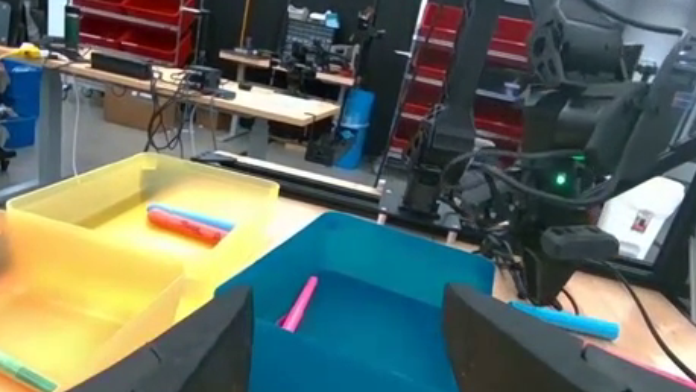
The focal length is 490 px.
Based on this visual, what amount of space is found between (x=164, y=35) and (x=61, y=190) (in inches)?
189.78

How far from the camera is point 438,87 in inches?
182.77

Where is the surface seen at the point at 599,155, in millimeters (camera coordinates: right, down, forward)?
(207, -33, 426)

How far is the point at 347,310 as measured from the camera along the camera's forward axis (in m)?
0.487

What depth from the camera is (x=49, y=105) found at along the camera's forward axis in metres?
2.567

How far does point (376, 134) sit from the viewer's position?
16.280 feet

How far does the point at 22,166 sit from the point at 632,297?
3.400 metres

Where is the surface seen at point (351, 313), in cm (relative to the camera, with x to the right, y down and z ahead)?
(0.3, 11.6, 48.2)

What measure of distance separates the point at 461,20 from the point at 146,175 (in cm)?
48.2

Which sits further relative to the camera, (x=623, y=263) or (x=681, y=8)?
(x=681, y=8)

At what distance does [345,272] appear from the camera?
0.565m

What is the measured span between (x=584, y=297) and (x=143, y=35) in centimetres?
503.9

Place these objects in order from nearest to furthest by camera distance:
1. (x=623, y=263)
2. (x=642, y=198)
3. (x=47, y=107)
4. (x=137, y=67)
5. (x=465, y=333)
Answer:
(x=465, y=333)
(x=623, y=263)
(x=137, y=67)
(x=47, y=107)
(x=642, y=198)

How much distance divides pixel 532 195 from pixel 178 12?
15.996ft

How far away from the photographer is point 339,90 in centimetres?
465.0

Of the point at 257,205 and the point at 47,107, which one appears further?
the point at 47,107

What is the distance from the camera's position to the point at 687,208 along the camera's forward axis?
28.03 inches

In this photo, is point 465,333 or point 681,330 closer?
point 465,333

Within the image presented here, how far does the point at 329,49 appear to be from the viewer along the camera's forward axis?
4771mm

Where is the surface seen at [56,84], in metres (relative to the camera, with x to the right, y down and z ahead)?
(-1.558, -0.599, 2.532)

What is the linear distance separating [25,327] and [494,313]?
0.387 meters

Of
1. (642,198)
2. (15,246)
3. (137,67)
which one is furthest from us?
(642,198)

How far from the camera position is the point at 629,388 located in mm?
64
